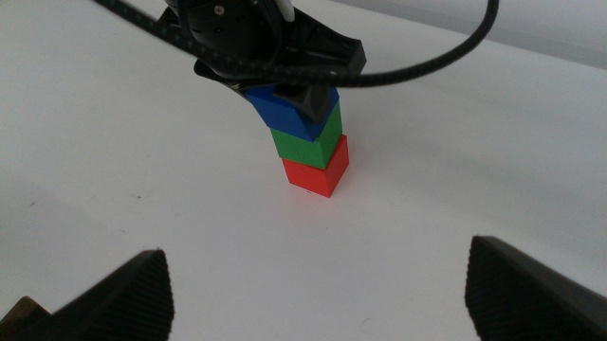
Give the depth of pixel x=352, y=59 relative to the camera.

about 0.269 m

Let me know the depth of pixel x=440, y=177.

about 0.436 m

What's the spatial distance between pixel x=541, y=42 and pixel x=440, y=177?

about 0.273 m

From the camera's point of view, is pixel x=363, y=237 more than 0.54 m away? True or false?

false

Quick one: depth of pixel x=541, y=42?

about 0.558 m

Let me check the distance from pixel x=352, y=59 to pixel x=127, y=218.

about 0.308 m

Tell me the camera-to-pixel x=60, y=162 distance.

about 0.510 m

